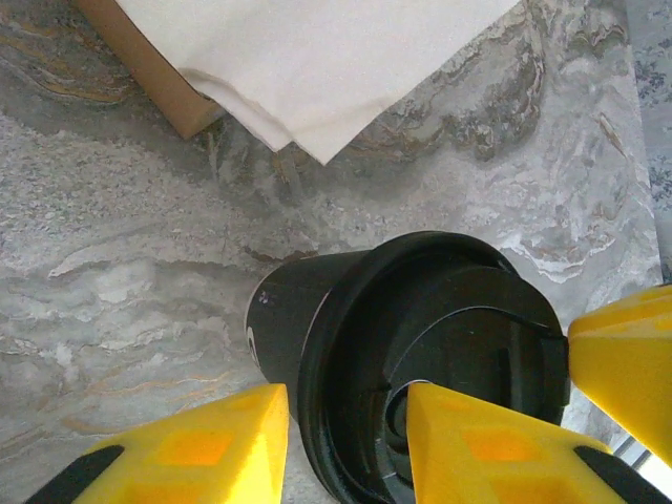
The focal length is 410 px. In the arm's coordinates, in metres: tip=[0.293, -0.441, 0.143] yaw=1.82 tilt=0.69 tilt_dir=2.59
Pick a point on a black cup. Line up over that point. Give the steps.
Black cup: at (433, 307)
Spot straight below the gripper: (320, 391)
Error right in the image ≈ 0.026 m
Error up in the image ≈ 0.021 m
Image right, in the arm's axes = (cos(yaw), sin(yaw)) = (cos(1.82), sin(1.82)) = (-0.247, 0.969)
Image up, in the arm's axes = (-sin(yaw), cos(yaw)) = (-0.969, -0.247)
Move = error right * image right + error up * image up = 0.026 * (-0.247, 0.969) + 0.021 * (-0.969, -0.247) = (-0.027, 0.020) m
Goal = tip + move = (0.293, -0.441) + (-0.027, 0.020) = (0.266, -0.421) m
Distance to move = sqrt((-0.027)^2 + 0.020^2) = 0.034 m
Lined up to begin with (within 0.02 m)? 0.034 >= 0.02, so no
